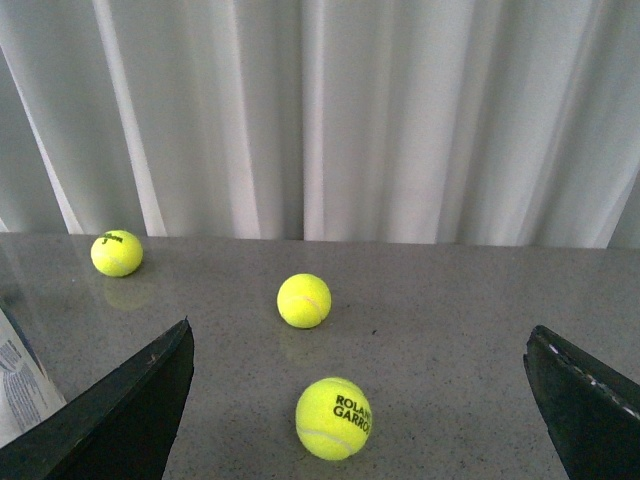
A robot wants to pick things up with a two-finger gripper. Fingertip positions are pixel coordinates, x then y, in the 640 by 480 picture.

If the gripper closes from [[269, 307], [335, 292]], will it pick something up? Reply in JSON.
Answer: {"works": true}

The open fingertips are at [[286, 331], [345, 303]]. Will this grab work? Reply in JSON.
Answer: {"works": false, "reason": "slips"}

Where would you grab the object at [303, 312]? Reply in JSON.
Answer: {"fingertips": [[276, 291], [333, 314]]}

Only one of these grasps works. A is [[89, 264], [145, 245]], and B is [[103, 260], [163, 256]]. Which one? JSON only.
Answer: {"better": "A", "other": "finger_hits_object"}

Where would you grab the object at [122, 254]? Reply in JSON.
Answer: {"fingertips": [[85, 262], [149, 247]]}

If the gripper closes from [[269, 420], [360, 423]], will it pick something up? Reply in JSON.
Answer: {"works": false, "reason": "finger_hits_object"}

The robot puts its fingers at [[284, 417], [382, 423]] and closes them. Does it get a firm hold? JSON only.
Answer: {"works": true}

